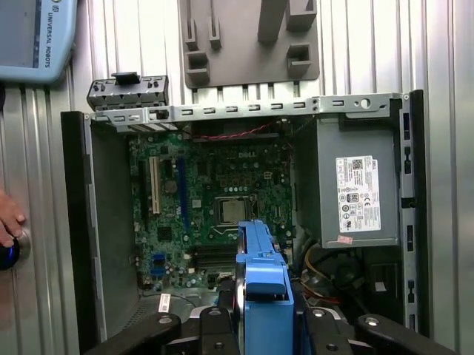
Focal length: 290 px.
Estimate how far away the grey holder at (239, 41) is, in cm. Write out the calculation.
True span ≈ 20.5 cm
Edge pixels: (182, 44), (316, 37)
Span in pixels = √((316 − 182)² + (44 − 37)²) = 134 px
Depth = focal length × true span / span in pixels = 290 × 20.5 / 134 = 44.4 cm
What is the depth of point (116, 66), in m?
0.460
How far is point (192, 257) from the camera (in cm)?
44.4
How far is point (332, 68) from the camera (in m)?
0.451
